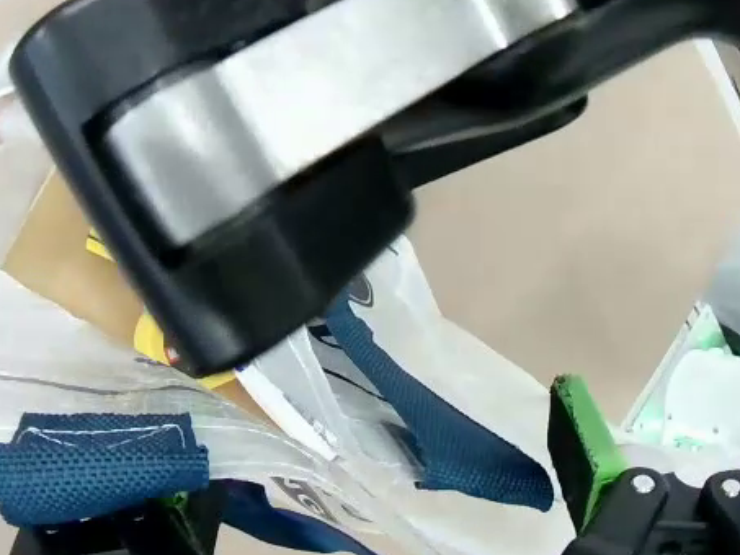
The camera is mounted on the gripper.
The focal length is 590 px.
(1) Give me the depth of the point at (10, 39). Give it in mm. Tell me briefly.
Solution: It's 311 millimeters away.
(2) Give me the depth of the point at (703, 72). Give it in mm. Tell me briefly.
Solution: It's 577 millimeters away.
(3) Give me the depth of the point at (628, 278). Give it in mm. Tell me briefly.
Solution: It's 514 millimeters away.
